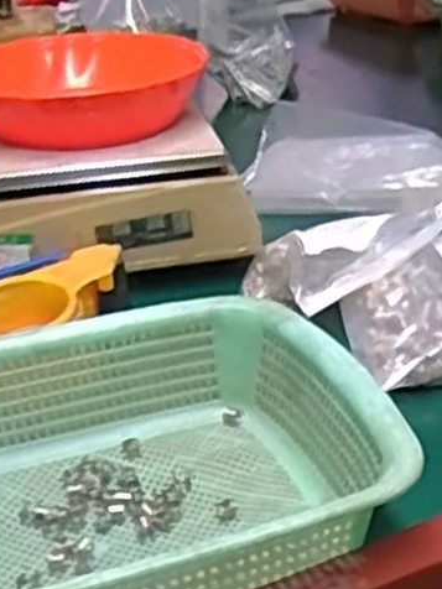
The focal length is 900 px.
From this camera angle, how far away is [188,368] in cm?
56.2

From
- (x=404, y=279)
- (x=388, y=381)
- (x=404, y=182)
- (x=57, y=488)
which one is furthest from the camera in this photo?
(x=404, y=182)

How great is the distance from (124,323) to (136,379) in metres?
0.036

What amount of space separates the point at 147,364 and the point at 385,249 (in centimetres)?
21.6

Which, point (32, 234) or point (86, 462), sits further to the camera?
point (32, 234)

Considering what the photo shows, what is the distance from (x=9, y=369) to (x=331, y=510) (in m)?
0.231

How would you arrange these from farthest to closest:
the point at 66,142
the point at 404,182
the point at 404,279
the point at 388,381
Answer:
the point at 404,182, the point at 66,142, the point at 404,279, the point at 388,381

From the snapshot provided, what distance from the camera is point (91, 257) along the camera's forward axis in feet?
2.207

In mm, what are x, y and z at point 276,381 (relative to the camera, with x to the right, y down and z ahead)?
(34, 53, 546)

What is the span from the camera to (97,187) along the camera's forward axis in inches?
28.25

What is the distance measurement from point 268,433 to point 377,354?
0.117m

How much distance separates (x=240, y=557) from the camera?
379mm

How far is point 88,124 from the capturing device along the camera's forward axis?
730 millimetres

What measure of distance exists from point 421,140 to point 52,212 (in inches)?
15.48

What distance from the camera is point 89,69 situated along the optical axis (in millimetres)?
874

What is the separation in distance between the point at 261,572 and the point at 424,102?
1067 mm

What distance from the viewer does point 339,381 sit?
0.476m

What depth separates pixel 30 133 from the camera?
0.735 meters

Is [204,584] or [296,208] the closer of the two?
[204,584]

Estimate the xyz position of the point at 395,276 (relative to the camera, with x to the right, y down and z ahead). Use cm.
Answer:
(13.1, -1.3, 67.3)

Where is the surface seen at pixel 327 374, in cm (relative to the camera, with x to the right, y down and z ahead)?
(5.8, 4.3, 48.5)

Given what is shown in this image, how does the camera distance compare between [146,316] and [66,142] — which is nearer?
[146,316]

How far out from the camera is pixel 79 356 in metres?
0.536
